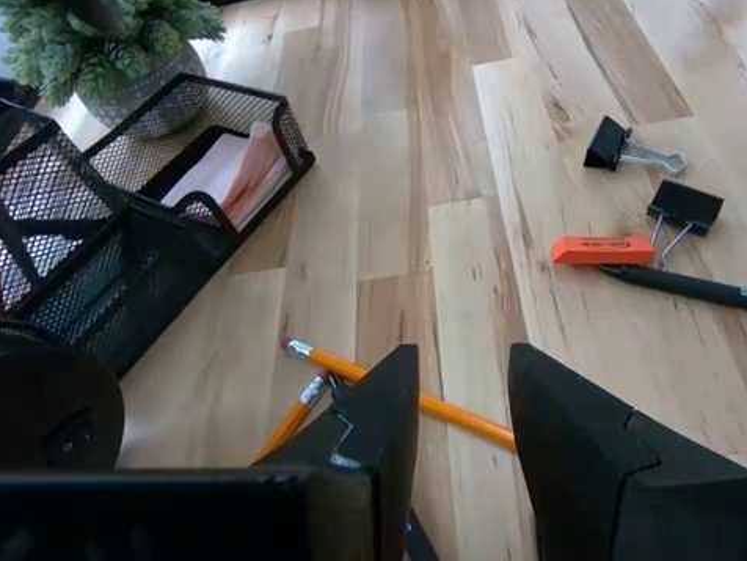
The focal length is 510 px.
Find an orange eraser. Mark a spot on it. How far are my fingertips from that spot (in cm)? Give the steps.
Where the fingertips would meet: at (474, 371), depth ≈ 11.0 cm
Orange eraser: at (575, 249), depth ≈ 26.2 cm
Ahead = object depth - fingertip depth = 26.2 - 11.0 = 15.2 cm
Right of the fingertips ≈ 6.6 cm
Down from the fingertips ≈ -3.6 cm
Straight-line distance = √(ahead² + right² + down²) = √(15.2² + 6.6² + (-3.6)²) = 17.0 cm
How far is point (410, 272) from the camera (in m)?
0.29
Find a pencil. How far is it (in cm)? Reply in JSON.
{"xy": [495, 432], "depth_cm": 22.5}
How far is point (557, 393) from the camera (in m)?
0.08
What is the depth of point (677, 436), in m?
0.07
